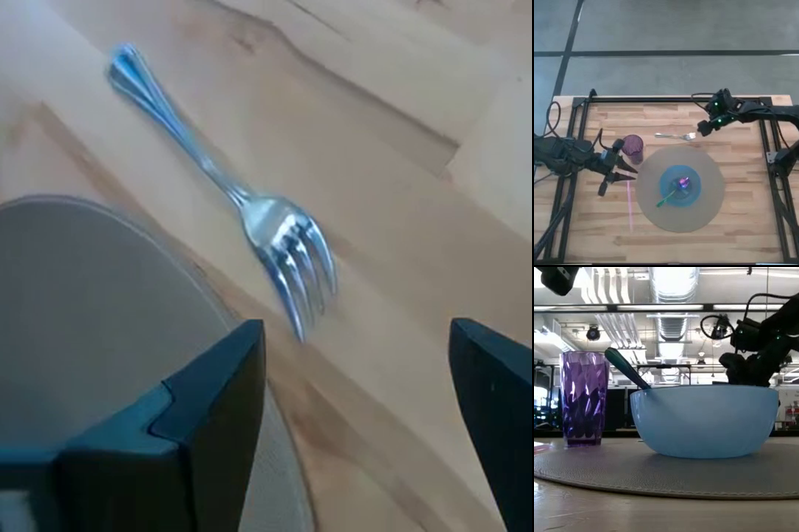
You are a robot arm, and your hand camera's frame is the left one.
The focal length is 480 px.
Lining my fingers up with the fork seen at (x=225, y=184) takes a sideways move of 5cm to the left.
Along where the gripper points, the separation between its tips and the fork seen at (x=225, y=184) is 11cm.
